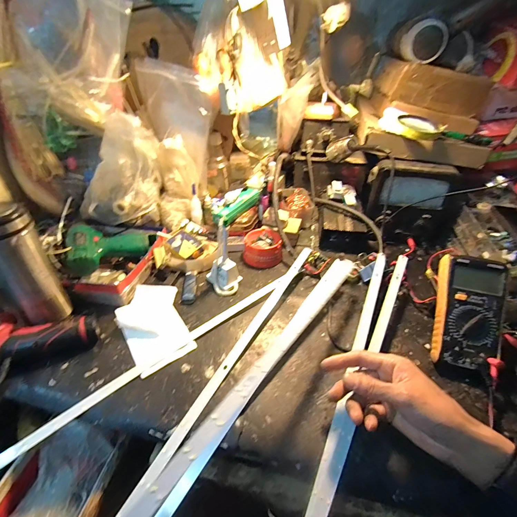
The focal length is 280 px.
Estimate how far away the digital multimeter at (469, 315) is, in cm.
40.9
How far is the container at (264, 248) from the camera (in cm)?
60.8
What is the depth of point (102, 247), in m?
0.520
